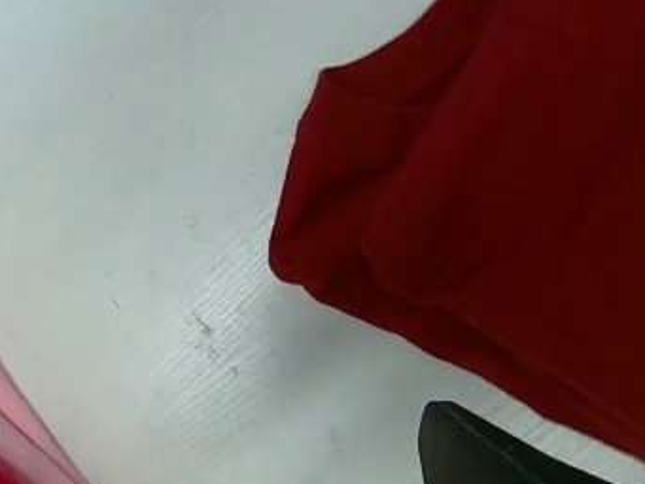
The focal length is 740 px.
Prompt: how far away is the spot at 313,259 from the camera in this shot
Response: That's 30.7 centimeters.

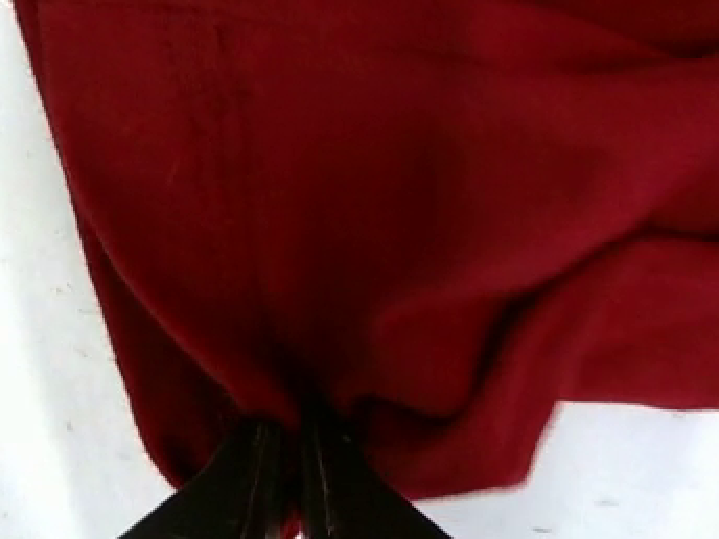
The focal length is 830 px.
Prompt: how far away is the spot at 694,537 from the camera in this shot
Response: That's 20.3 centimeters.

